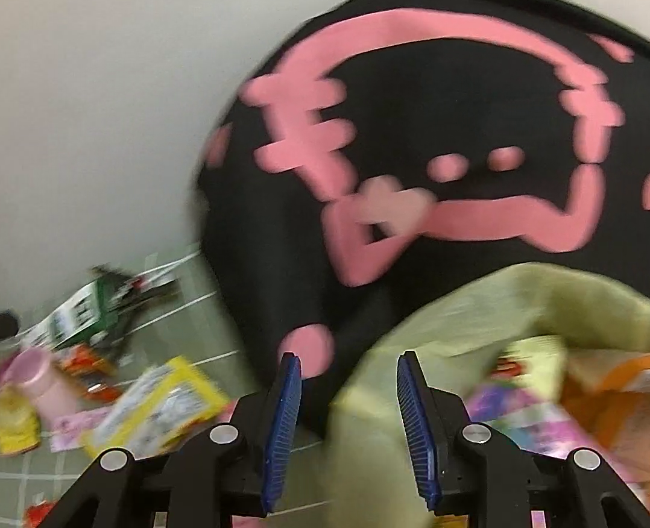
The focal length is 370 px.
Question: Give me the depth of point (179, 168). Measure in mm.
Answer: 331 mm

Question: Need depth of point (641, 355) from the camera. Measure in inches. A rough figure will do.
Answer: 6 in

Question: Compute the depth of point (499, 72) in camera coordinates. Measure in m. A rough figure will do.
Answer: 0.24 m

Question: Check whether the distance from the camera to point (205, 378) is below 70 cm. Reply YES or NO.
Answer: YES

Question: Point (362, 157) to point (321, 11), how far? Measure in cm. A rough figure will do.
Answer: 14 cm

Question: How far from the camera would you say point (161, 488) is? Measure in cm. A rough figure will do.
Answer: 6 cm

